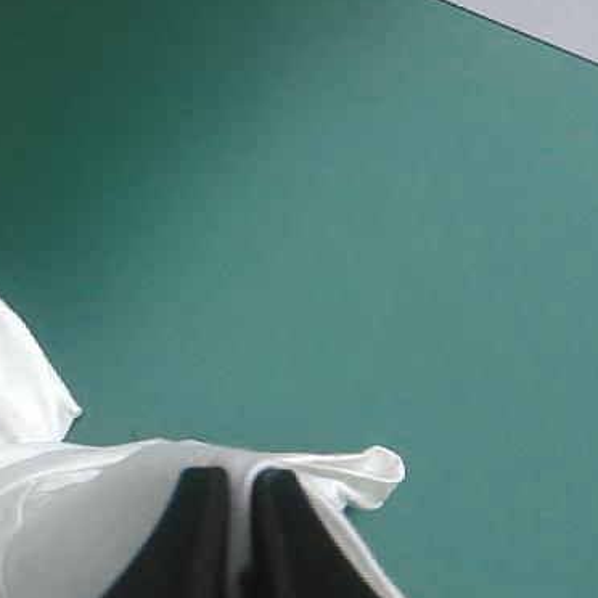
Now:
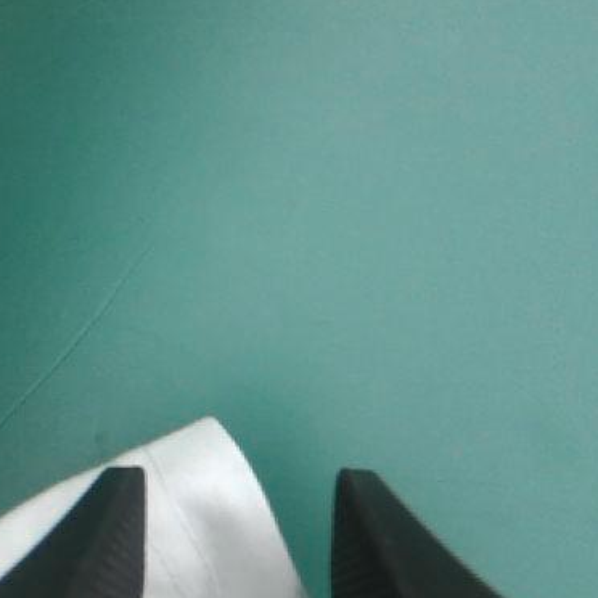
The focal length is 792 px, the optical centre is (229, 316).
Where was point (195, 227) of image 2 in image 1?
[222, 295]
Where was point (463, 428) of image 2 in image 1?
[332, 392]
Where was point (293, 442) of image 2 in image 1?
[258, 390]
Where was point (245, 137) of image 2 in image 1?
[247, 260]
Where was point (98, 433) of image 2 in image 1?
[173, 377]
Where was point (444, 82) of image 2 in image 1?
[334, 247]
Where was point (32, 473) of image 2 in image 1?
[143, 392]
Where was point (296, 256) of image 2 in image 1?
[265, 312]
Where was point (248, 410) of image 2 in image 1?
[240, 375]
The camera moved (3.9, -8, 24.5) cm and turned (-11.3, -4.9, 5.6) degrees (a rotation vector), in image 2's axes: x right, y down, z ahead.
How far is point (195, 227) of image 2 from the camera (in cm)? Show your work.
Same point in image 1: (222, 295)
Lens distortion: small
With the camera's turn undone = (222, 295) rotated by (11.3, 4.9, -5.6) degrees = (281, 133)
Disparity in y = 133 - 227 = -94 px
Pixels from centre = 133 - 316 = -183 px
Depth = (focal length * move down - pixels from centre * move ahead) / disparity = (792 * (-8) - (-183) * 24.5) / (-94) = (-6336 - (-4483.5)) / (-94) = -1852.5 / (-94) = 19.7 cm
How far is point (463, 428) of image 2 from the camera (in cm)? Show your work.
Same point in image 1: (332, 392)
Lens distortion: small
With the camera's turn undone = (332, 392) rotated by (11.3, 4.9, -5.6) degrees = (402, 221)
Disparity in y = 221 - 428 = -207 px
Pixels from centre = 221 - 316 = -95 px
Depth = (focal length * move down - pixels from centre * move ahead) / disparity = (792 * (-8) - (-95) * 24.5) / (-207) = (-6336 - (-2327.5)) / (-207) = -4008.5 / (-207) = 19.4 cm
